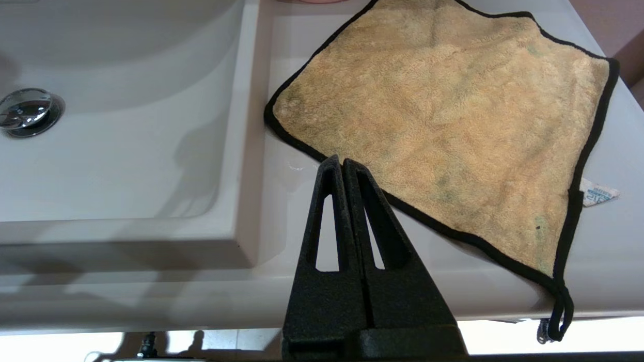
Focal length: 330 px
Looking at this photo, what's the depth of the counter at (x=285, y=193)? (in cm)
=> 29.2 centimetres.
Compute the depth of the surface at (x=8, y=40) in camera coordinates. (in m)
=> 0.413 metres.
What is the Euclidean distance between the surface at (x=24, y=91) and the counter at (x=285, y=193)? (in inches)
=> 15.0 inches.
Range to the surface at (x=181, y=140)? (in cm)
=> 34.5 centimetres.
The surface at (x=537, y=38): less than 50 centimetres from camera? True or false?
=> True.
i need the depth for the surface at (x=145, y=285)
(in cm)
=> 25.8 centimetres.
